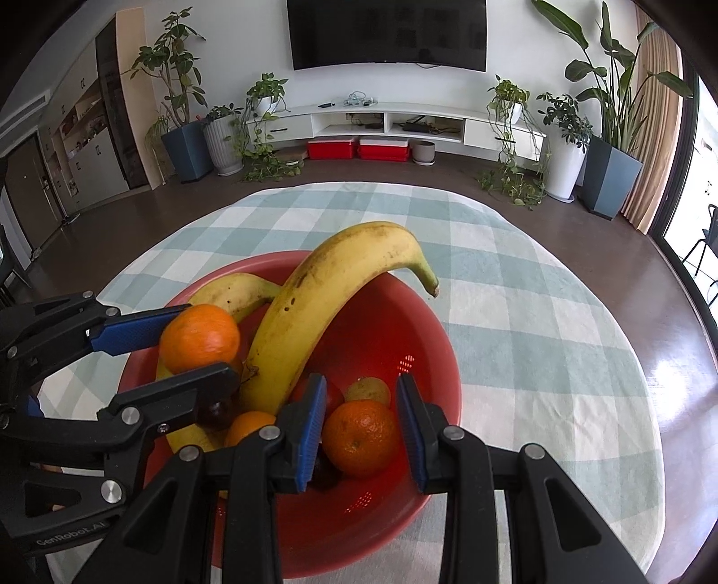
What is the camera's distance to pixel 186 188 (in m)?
1.822

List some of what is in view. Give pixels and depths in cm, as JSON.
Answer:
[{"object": "tomato", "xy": [334, 395], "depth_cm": 14.8}]

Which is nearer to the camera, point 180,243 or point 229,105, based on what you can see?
point 180,243

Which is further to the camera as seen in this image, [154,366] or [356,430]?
[154,366]

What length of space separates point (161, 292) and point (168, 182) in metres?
2.818

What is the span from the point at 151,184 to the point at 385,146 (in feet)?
7.641

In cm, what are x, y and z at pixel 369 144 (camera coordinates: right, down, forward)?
(6.0, -114.4, 164.2)

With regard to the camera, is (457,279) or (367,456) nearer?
(367,456)

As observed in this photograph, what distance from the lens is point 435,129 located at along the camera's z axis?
1.510 m

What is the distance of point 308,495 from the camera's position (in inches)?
4.93

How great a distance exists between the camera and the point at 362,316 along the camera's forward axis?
174mm

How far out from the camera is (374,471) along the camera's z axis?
0.110 m

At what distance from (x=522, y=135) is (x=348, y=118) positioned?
1214 mm

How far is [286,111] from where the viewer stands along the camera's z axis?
1.525 meters

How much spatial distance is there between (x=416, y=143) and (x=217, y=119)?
145.4 cm

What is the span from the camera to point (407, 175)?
5.022ft

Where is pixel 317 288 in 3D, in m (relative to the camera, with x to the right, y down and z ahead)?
(-0.021, -0.012, 0.135)

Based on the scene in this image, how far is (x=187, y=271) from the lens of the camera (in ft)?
0.897
